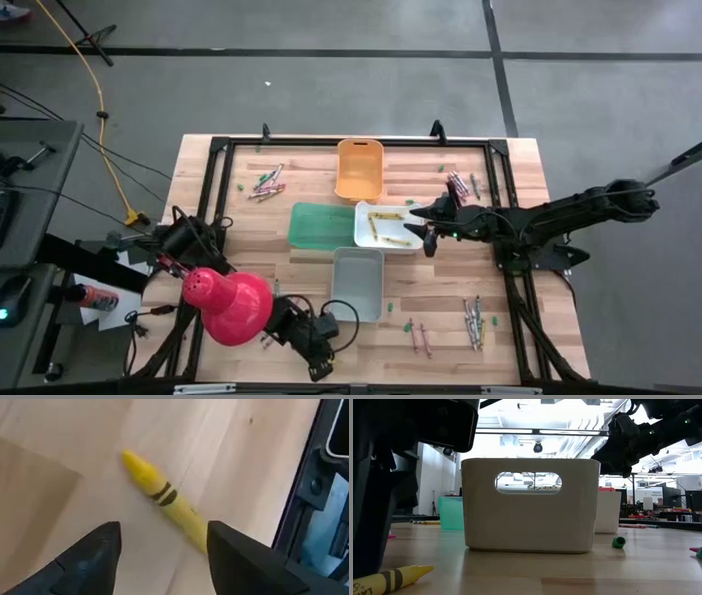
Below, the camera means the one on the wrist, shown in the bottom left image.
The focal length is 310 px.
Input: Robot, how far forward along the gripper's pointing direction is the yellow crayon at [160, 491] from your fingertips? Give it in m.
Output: roughly 0.009 m
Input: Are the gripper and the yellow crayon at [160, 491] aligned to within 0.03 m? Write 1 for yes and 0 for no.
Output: 1
